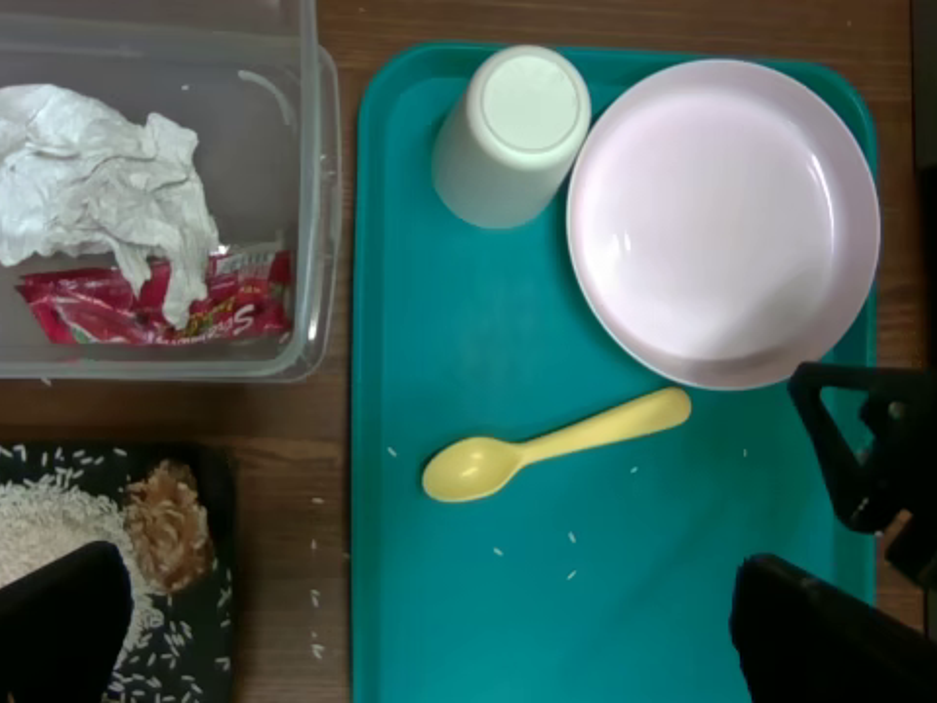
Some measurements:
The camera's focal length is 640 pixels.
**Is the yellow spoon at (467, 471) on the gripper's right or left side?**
right

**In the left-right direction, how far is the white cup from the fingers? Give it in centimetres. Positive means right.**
3.6

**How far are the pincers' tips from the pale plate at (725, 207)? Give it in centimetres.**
35.0

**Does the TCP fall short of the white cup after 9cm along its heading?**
Yes

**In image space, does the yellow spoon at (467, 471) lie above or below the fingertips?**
Above

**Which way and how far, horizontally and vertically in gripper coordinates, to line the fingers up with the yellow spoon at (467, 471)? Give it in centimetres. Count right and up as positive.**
(1.9, -14.0)

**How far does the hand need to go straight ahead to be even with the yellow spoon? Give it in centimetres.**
21.5

